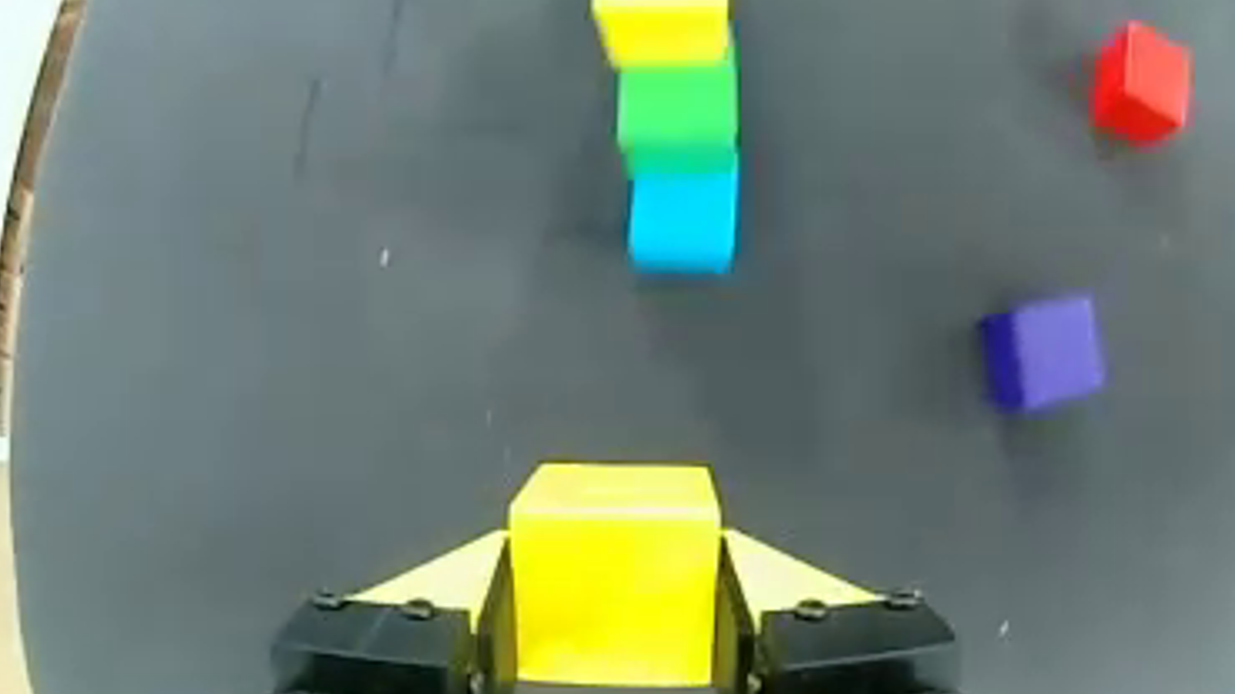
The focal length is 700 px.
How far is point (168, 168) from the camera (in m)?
0.266
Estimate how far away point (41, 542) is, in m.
0.248
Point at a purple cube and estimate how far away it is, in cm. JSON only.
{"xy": [1036, 345], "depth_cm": 18.2}
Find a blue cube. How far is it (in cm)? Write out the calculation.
Location: (682, 228)
Endpoints: (632, 216), (735, 216)
Span in the image = 735 - 632 = 103 px
True span ≈ 3.0 cm
Depth = focal length · true span / span in the image = 700 · 3.0 / 103 = 20.4 cm
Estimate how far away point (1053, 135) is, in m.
0.219
